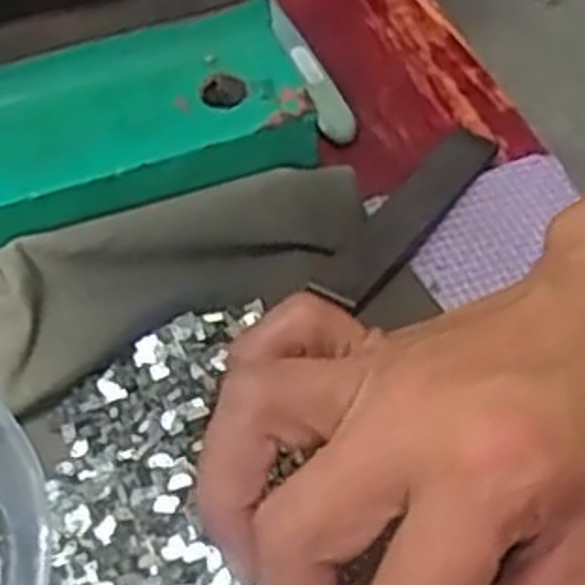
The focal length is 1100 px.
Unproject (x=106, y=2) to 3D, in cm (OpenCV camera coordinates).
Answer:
(-6.0, -9.4, 35.1)

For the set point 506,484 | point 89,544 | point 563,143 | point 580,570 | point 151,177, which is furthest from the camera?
point 563,143

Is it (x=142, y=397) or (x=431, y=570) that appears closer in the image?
(x=431, y=570)

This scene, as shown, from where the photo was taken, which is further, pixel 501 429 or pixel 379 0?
pixel 379 0

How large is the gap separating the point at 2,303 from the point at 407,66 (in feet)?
0.644

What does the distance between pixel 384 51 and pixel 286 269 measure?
0.132 metres

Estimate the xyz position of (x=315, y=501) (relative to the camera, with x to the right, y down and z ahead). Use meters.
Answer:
(0.005, 0.046, 0.247)

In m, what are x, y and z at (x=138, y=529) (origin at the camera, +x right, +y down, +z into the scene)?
(-0.042, 0.064, 0.299)

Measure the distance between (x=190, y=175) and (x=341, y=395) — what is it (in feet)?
0.360

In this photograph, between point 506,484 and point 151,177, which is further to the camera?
point 151,177

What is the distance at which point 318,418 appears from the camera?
0.845 ft

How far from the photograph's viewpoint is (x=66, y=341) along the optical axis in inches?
12.77

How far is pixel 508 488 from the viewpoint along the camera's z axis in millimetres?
237

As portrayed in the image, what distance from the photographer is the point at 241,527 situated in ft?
0.837

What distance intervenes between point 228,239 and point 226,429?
0.107 m

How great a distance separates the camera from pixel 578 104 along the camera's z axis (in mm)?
1439

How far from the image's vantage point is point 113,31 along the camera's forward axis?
1.144 feet

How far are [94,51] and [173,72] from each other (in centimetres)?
2.6

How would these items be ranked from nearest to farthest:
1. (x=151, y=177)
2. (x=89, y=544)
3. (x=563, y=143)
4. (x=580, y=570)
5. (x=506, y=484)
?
(x=506, y=484) < (x=580, y=570) < (x=89, y=544) < (x=151, y=177) < (x=563, y=143)

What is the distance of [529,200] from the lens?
383 mm

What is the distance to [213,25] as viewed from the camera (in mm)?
352

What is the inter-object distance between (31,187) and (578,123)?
120.6 centimetres

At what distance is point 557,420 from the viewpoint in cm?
24.5
